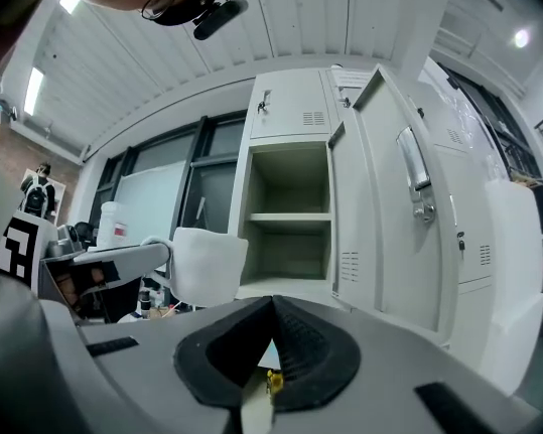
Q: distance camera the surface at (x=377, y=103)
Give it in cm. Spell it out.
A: Twenty-one centimetres
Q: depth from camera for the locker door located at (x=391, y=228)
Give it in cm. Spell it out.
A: Nineteen centimetres
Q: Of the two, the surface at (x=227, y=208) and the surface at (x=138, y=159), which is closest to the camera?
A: The surface at (x=227, y=208)
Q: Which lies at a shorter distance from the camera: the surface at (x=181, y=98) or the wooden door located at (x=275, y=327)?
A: Wooden door not found
